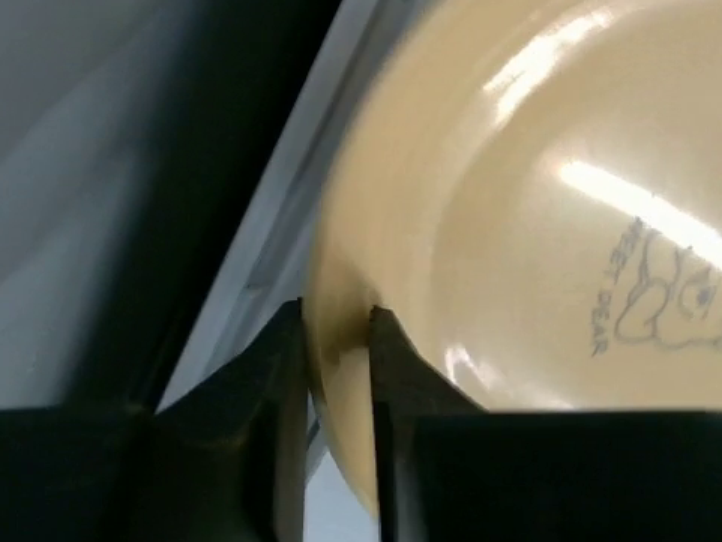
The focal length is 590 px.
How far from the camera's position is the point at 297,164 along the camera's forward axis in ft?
0.499

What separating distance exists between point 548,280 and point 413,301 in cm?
3.5

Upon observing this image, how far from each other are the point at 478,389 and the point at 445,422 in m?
0.134

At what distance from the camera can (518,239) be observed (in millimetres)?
147

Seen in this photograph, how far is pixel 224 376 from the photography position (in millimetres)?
96

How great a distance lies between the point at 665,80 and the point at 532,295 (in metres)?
0.060

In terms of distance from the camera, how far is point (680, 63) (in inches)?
5.14

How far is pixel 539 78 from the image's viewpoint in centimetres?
13.2

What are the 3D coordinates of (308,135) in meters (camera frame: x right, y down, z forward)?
(-0.013, -0.034, 0.149)

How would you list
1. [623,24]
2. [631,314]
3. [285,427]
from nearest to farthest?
[285,427], [623,24], [631,314]

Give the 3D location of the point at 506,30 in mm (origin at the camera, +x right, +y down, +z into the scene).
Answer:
(31, -52, 123)

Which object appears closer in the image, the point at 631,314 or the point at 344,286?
the point at 344,286

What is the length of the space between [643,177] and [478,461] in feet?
0.425

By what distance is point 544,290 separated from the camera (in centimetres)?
15.2

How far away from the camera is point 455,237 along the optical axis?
14.7 cm

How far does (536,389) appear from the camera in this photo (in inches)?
6.46

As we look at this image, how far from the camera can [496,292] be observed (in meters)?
0.152

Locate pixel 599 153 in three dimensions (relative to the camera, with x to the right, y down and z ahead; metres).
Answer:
(0.057, -0.028, 0.138)

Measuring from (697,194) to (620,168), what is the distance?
22 mm

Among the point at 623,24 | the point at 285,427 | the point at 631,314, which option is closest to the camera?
the point at 285,427

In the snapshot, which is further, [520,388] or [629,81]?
[520,388]
